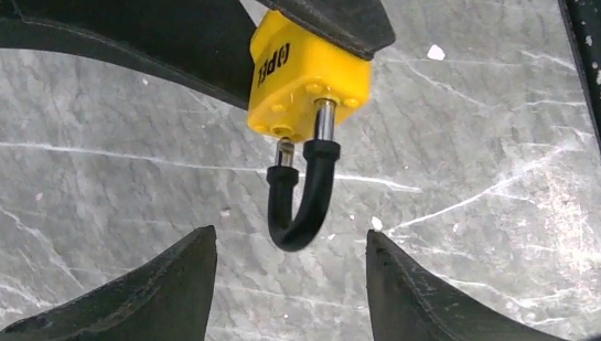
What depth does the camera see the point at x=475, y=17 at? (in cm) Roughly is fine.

28 cm

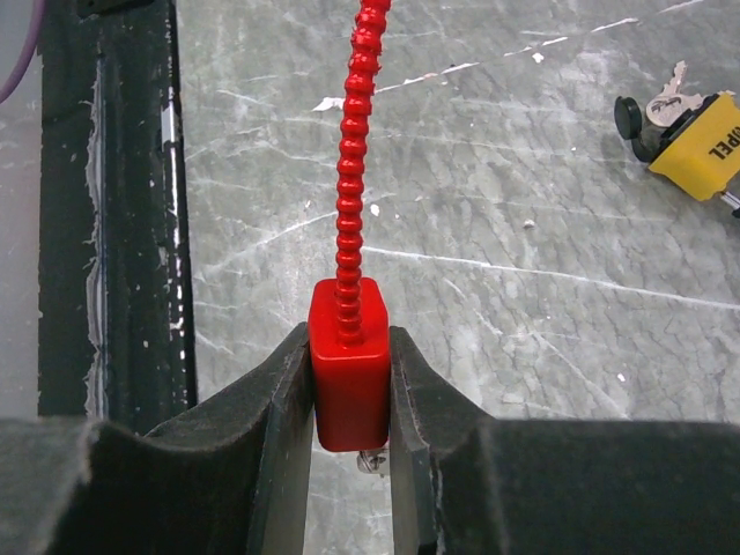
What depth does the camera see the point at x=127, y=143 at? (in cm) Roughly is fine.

38 cm

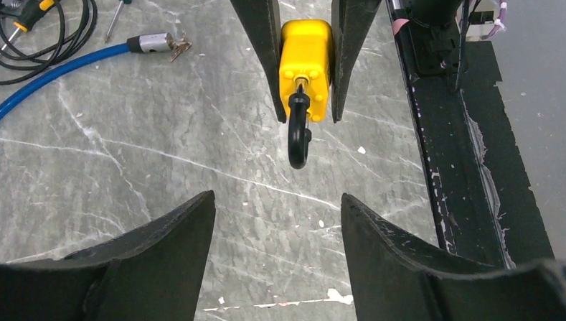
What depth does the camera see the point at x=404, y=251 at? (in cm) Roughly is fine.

8 cm

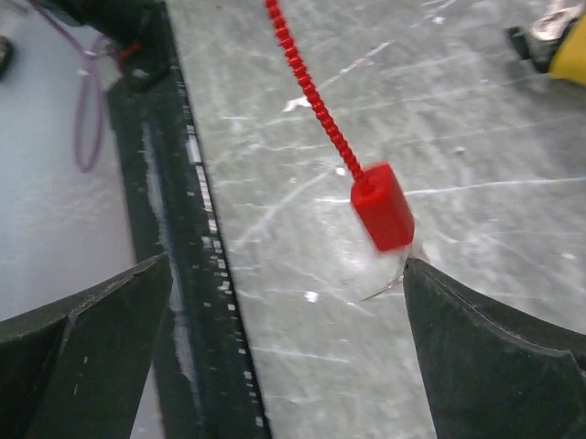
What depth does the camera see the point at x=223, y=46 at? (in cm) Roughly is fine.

44 cm

